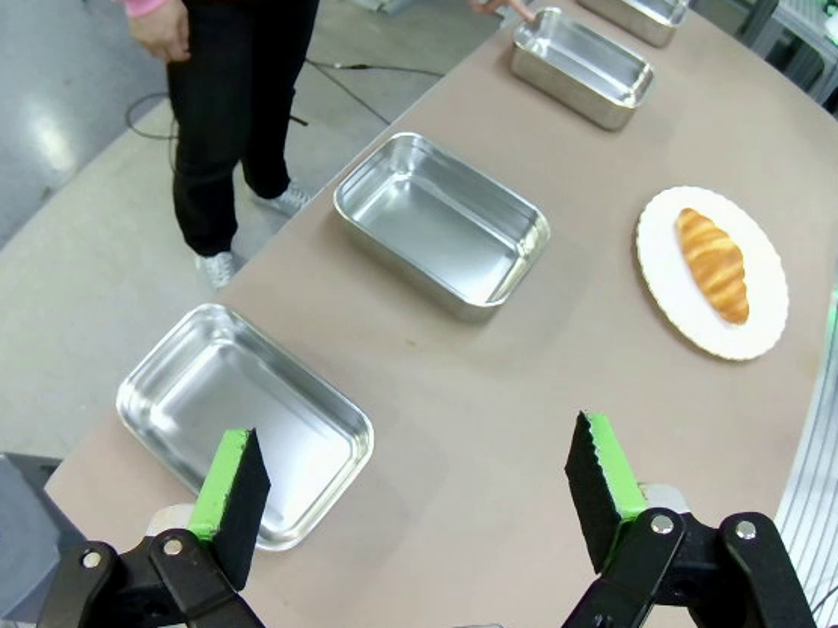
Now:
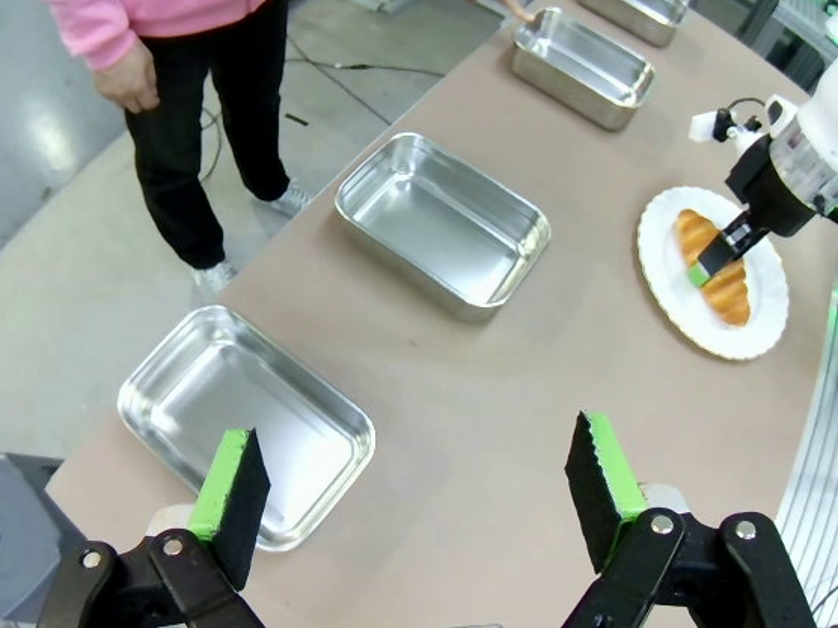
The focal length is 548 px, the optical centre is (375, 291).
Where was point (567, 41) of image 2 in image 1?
[566, 41]
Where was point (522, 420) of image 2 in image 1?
[521, 420]
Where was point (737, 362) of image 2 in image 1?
[736, 362]
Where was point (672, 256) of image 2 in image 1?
[672, 256]
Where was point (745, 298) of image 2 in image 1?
[744, 297]
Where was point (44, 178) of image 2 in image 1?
[44, 178]
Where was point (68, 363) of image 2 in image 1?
[68, 363]
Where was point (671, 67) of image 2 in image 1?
[670, 67]
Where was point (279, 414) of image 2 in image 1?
[278, 414]
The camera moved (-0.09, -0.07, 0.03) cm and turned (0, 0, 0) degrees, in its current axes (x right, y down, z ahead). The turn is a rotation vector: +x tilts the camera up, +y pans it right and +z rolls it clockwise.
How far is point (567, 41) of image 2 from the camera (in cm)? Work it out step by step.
Same point in image 1: (566, 41)
Lens distortion: too large to triangulate
Depth ≈ 68.7 cm
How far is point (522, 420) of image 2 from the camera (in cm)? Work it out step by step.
Same point in image 1: (521, 420)
Lens distortion: small
Without the rotation = (521, 420) rotated by (0, 0, 0) degrees = (521, 420)
Parallax in x = 521 − 522 = -1 px, too small to triangulate
Depth ≈ 46.7 cm
